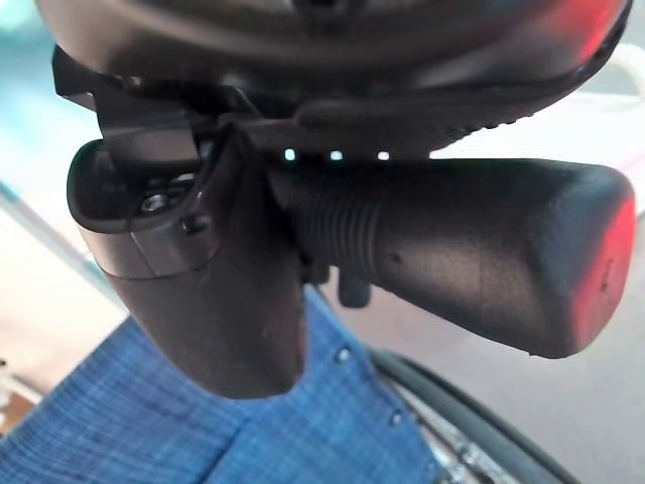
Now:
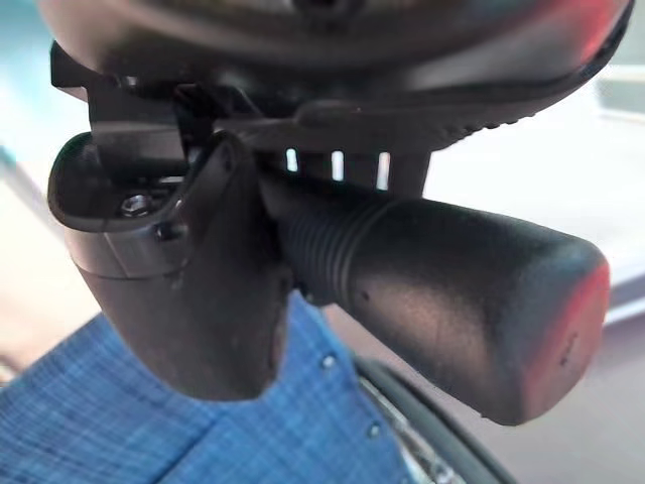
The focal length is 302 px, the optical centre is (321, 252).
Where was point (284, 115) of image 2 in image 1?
on the gripper
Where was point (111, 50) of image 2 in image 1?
on the gripper
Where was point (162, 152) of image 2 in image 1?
moved
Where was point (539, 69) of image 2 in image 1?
on the gripper
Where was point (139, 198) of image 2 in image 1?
moved
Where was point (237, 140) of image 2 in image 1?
on the gripper
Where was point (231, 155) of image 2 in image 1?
on the gripper
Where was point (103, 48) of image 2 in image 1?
on the gripper
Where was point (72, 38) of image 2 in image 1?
on the gripper
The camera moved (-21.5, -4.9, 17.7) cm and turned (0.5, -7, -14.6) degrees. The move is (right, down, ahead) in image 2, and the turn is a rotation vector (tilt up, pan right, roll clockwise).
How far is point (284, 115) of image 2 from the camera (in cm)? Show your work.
Match in image 1: it moves with the camera, so can't triangulate
Estimated depth ≈ 6.1 cm
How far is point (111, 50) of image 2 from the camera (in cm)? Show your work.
Match in image 1: it moves with the camera, so can't triangulate
Estimated depth ≈ 4.8 cm
